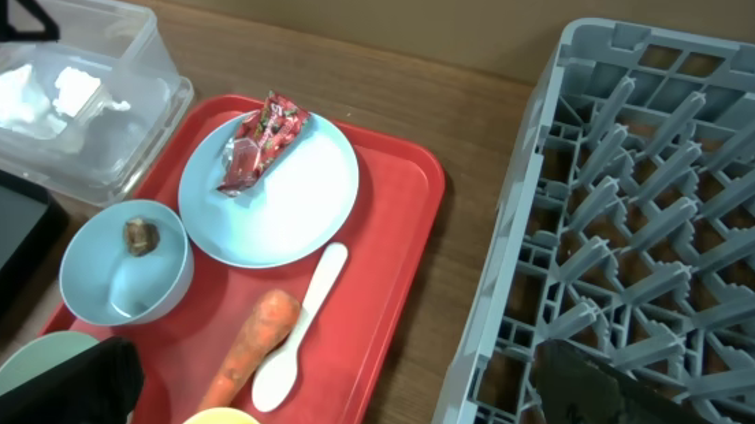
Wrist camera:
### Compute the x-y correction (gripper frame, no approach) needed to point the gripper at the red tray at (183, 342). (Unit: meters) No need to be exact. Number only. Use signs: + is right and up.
(-0.14, -0.21)

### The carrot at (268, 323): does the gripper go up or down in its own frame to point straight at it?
down

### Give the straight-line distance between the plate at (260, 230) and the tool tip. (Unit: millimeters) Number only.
352

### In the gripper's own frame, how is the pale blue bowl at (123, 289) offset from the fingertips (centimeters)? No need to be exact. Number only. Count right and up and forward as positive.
(-21, -19, 28)

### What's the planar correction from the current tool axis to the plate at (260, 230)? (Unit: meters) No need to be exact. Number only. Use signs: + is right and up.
(-0.08, -0.14)

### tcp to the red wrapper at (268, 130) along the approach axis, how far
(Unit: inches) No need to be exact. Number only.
15

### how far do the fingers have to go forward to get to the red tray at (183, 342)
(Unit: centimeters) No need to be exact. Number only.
24

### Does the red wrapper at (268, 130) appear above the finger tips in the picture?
yes

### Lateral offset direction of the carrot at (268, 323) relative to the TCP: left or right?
left

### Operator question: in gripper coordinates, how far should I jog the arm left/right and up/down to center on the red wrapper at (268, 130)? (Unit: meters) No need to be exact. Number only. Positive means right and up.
(-0.07, -0.06)

